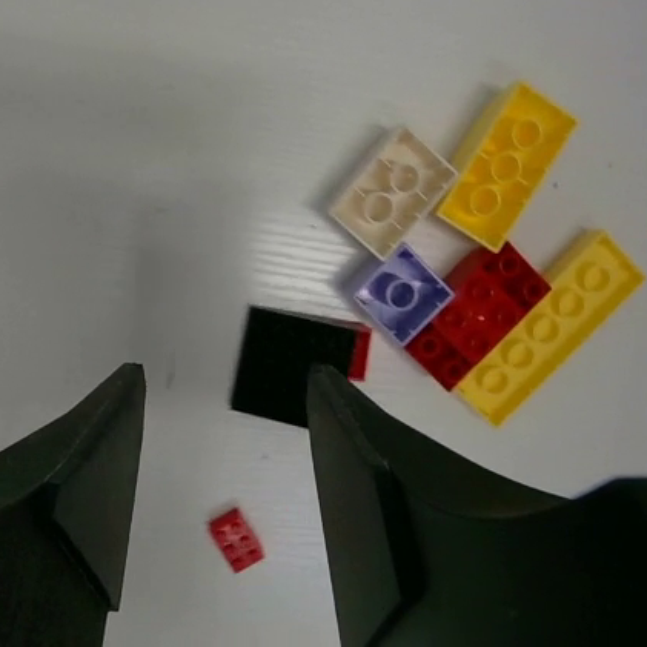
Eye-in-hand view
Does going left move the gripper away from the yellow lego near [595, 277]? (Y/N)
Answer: Y.
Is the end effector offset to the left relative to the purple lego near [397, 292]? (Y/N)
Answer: Y.
